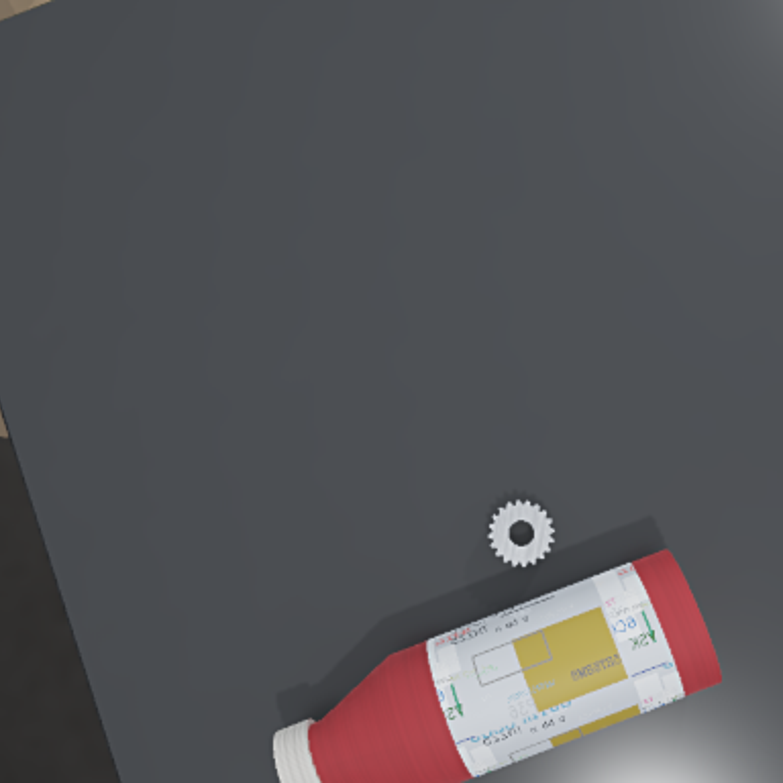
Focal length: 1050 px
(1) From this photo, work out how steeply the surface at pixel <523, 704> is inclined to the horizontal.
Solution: 11°
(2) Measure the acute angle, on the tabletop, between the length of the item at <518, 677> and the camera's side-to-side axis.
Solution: 20°
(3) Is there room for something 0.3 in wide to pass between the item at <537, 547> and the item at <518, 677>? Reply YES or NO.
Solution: YES
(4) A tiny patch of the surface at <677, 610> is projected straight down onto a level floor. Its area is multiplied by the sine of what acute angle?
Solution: 76°
